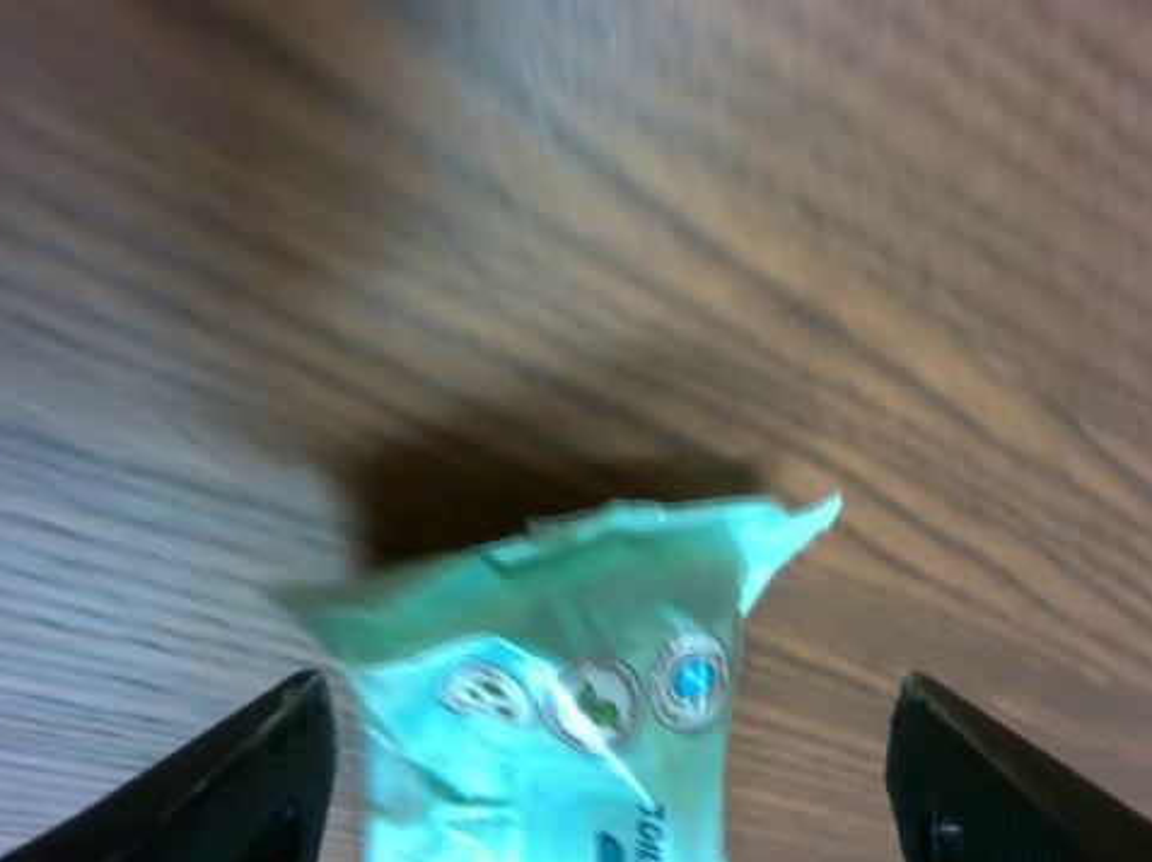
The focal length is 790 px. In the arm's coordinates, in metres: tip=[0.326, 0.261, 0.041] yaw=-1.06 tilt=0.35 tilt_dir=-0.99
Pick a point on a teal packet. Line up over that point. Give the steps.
Teal packet: at (537, 653)
Where the gripper would land: (583, 670)
Offset right in the picture ~ -0.005 m
Offset up in the picture ~ 0.003 m
Picture right, in the arm's axes = (cos(yaw), sin(yaw)) = (cos(-1.06), sin(-1.06)) = (0.489, -0.872)
Picture up, in the arm's axes = (-sin(yaw), cos(yaw)) = (0.872, 0.489)
Move = offset right * picture right + offset up * picture up = -0.005 * (0.489, -0.872) + 0.003 * (0.872, 0.489) = (0.000, 0.006) m
Goal = tip + move = (0.326, 0.261) + (0.000, 0.006) = (0.326, 0.267) m
Length of the move = sqrt(0.000**2 + 0.006**2) = 0.006 m
Lined up before moving (within 0.02 m)? 0.006 < 0.02, so yes
